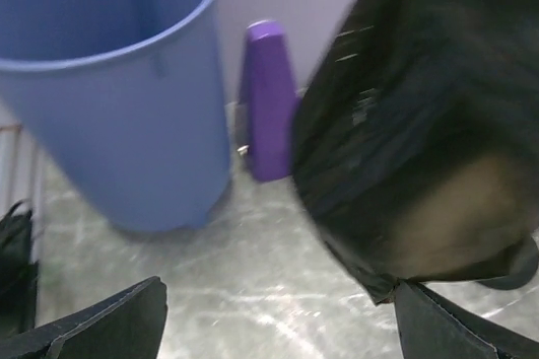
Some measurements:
> Is the trash bag located at (447,113) a place that the trash bin located at (111,78) reaches by moving closer to the camera or farther from the camera?
closer
> In the picture, do the jaws of the gripper sit to the left or to the right of the trash bag located at (447,113)?
left
> quick one: gripper goes right, does it move toward the trash bin located at (111,78)? True or false?
false
